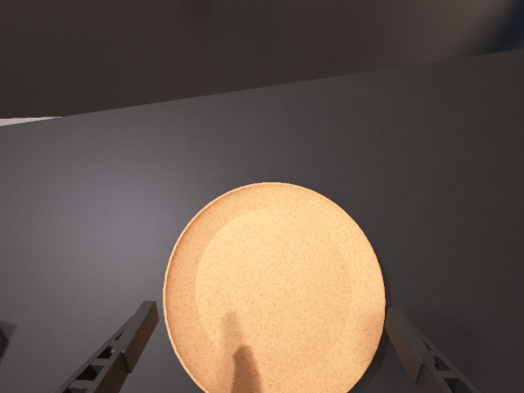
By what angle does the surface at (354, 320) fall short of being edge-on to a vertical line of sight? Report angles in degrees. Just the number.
68
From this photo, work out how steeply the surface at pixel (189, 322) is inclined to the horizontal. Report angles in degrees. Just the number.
24
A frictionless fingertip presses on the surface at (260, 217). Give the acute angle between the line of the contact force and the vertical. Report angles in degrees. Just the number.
0
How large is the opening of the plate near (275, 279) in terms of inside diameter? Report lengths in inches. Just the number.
5.7
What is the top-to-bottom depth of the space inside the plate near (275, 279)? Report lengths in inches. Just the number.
0.4
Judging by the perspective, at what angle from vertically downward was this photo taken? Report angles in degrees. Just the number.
25
